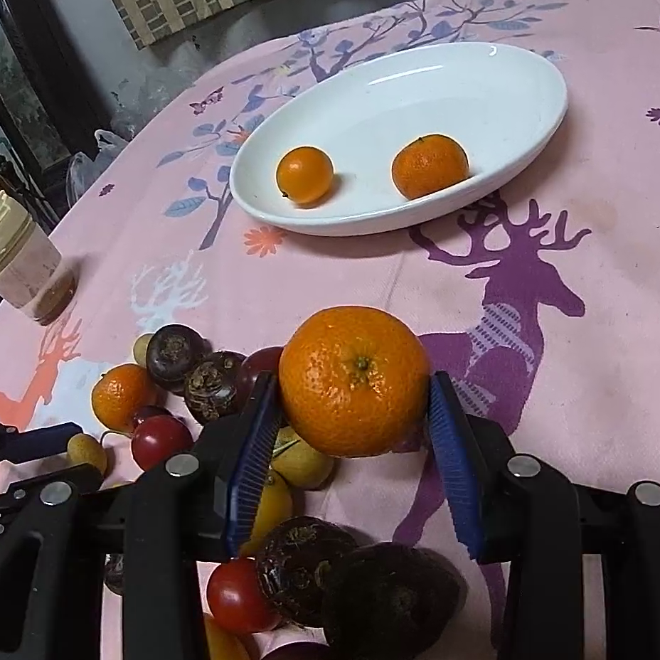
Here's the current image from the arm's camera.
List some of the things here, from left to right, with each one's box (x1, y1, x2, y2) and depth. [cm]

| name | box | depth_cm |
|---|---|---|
| white plastic bag | [66, 129, 128, 206] | 113.3 |
| red tomato | [131, 412, 193, 472] | 16.9 |
| red tomato | [206, 558, 280, 634] | 11.9 |
| white oval plate | [230, 43, 568, 236] | 30.2 |
| yellow green fruit | [240, 471, 294, 556] | 14.2 |
| yellow green fruit | [271, 427, 336, 490] | 15.5 |

